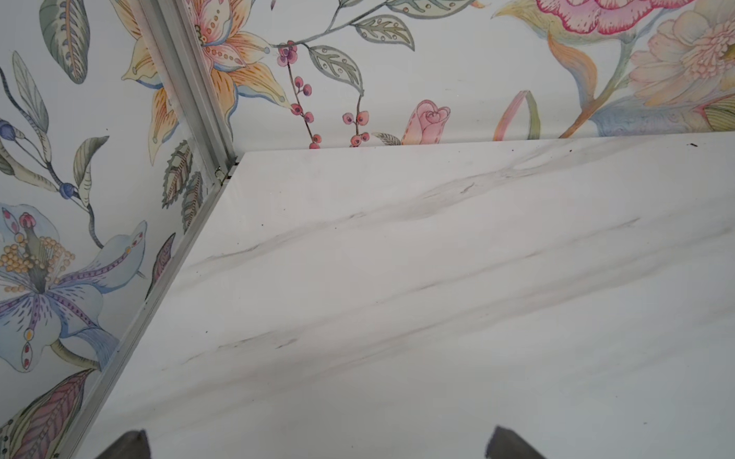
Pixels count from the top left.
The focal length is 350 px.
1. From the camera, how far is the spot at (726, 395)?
21.9 centimeters
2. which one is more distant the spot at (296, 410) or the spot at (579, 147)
The spot at (579, 147)
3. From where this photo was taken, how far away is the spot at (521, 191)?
35.9 centimeters
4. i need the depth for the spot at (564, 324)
25.4 centimeters
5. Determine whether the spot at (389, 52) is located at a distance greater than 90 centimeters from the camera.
No
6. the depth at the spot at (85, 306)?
27.2 centimeters
